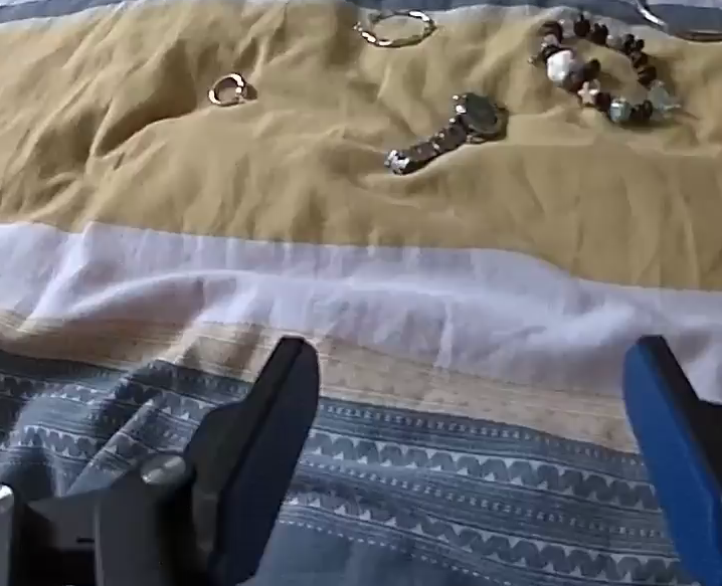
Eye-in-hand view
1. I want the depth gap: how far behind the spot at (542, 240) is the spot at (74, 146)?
7.8 centimeters
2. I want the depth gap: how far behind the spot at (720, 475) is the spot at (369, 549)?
10.3 centimeters
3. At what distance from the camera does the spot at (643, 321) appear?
19.3 centimeters
